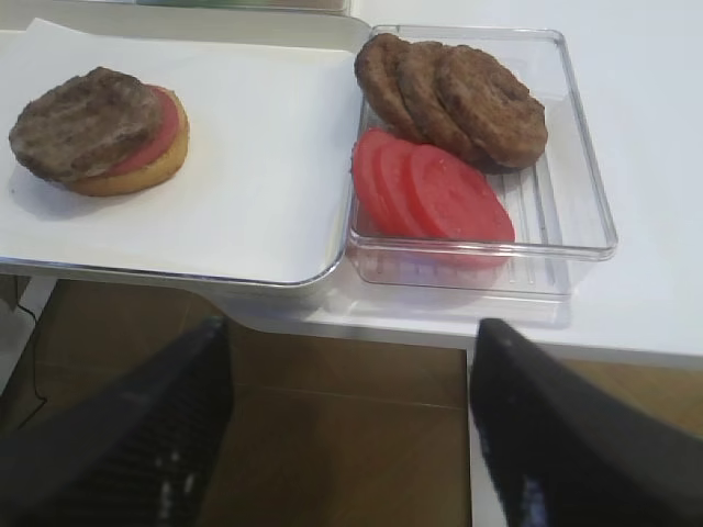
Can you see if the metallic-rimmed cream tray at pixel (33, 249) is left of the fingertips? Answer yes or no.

yes

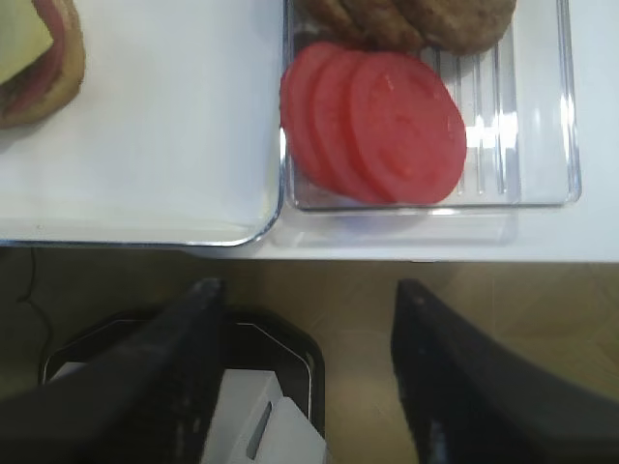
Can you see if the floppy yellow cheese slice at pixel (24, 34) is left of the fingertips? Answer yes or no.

yes

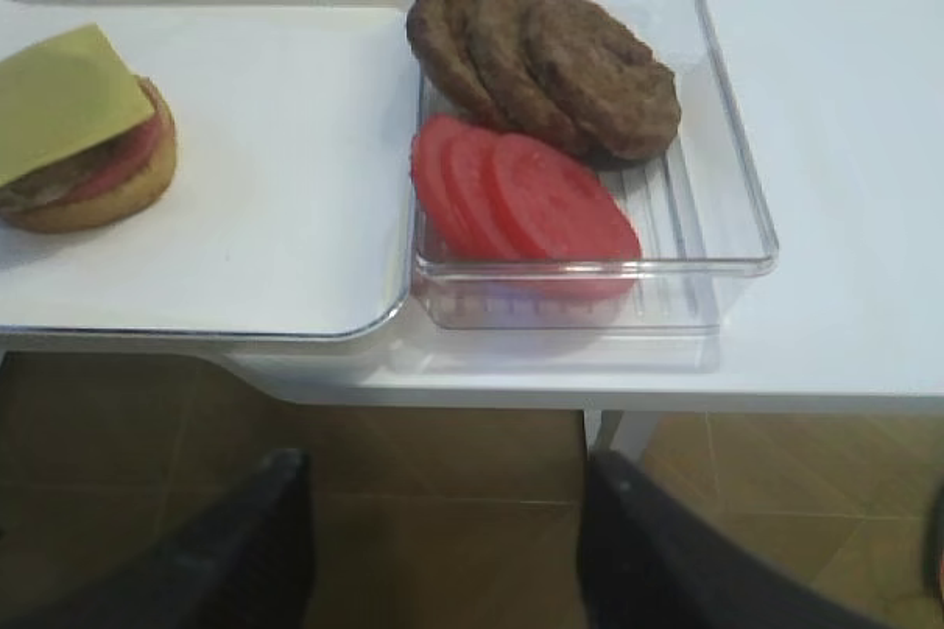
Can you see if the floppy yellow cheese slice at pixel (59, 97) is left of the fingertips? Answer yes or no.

yes

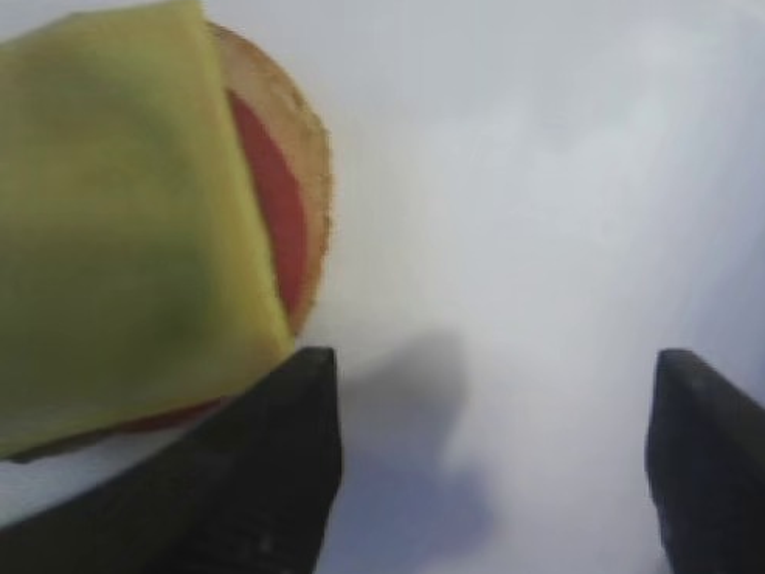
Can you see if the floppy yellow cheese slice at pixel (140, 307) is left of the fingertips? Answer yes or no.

yes

